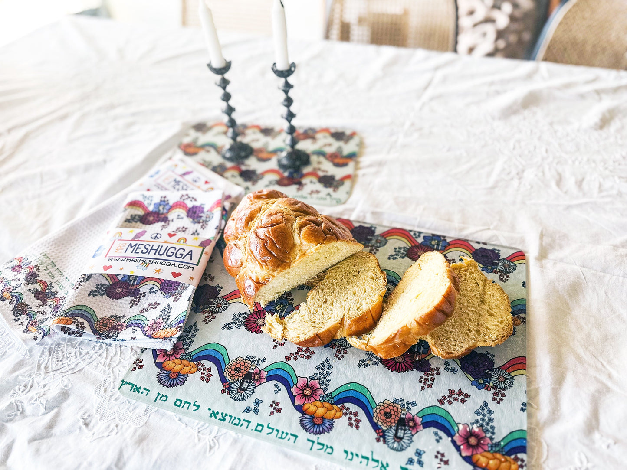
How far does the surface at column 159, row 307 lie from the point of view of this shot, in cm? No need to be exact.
52 centimetres
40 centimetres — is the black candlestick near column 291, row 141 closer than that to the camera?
no
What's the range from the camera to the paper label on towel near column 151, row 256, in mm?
551 millimetres
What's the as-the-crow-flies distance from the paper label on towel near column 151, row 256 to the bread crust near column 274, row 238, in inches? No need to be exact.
6 inches
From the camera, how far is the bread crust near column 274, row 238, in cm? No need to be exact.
50 centimetres
